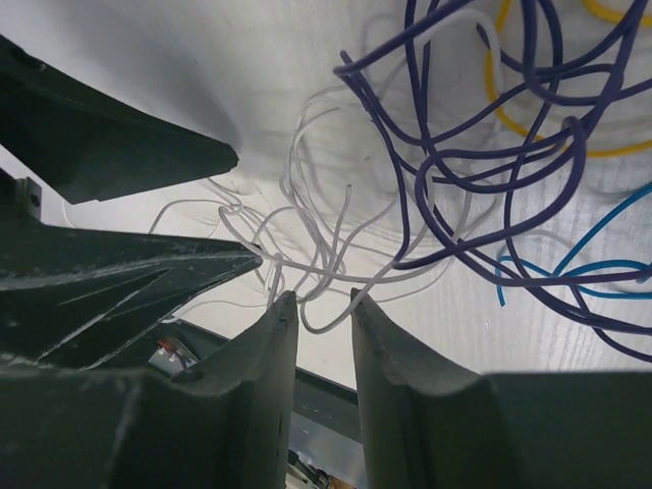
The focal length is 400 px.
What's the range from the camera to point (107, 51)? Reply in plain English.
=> Relative to the camera, point (107, 51) sits at a depth of 18.2 centimeters.
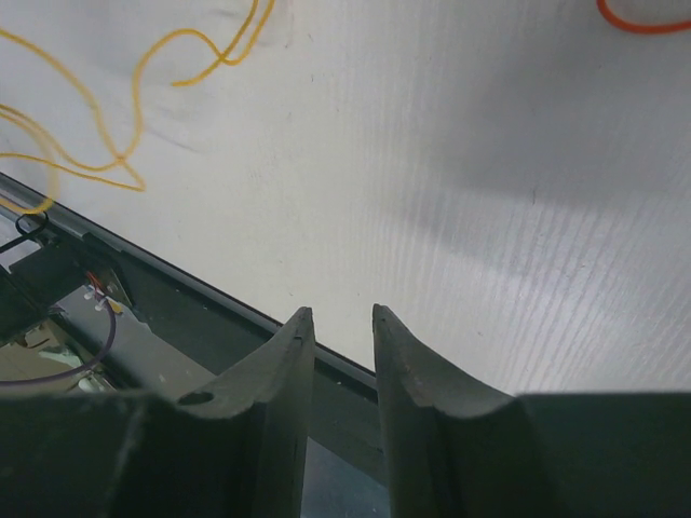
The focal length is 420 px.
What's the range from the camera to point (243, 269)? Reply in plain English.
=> Relative to the camera, point (243, 269) sits at a depth of 31.5 centimeters.
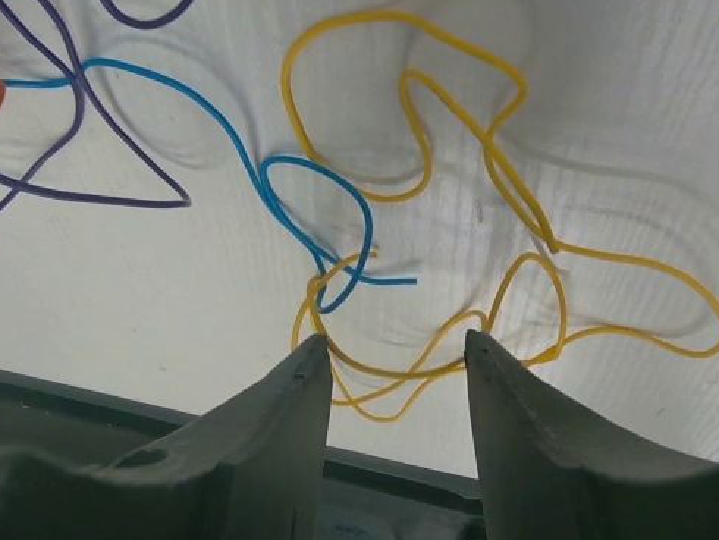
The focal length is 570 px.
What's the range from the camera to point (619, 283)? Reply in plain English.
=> Relative to the camera, point (619, 283) sits at a depth of 15.7 centimeters.
